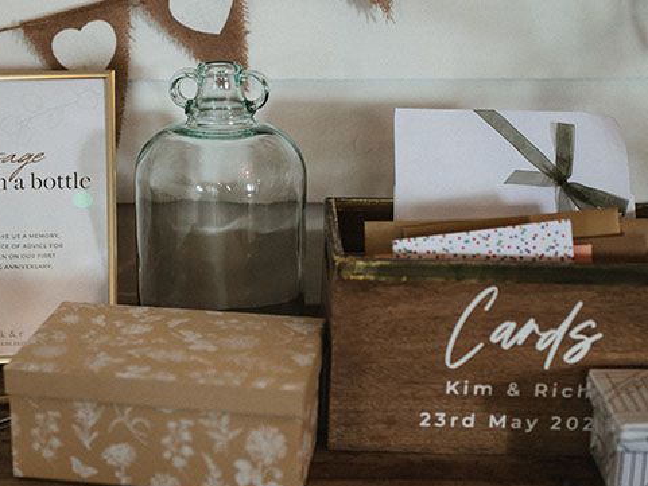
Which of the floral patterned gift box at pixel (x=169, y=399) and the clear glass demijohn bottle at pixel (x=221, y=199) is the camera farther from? the clear glass demijohn bottle
